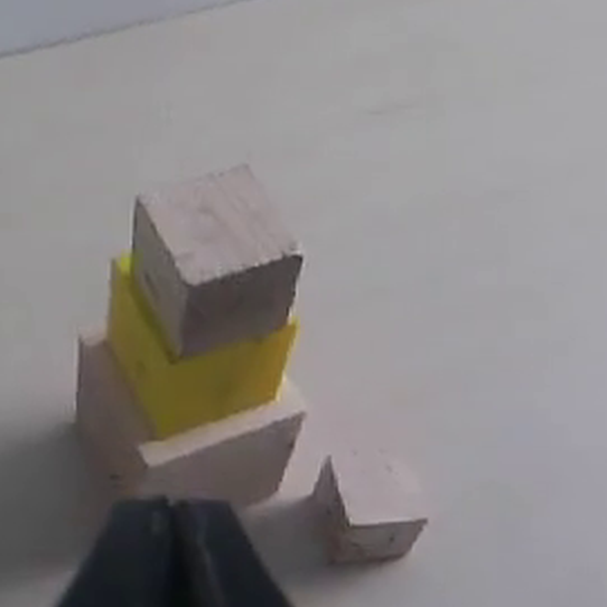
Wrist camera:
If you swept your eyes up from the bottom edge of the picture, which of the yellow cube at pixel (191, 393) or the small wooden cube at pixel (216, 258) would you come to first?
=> the yellow cube
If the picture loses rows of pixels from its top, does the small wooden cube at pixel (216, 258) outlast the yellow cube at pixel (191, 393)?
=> no
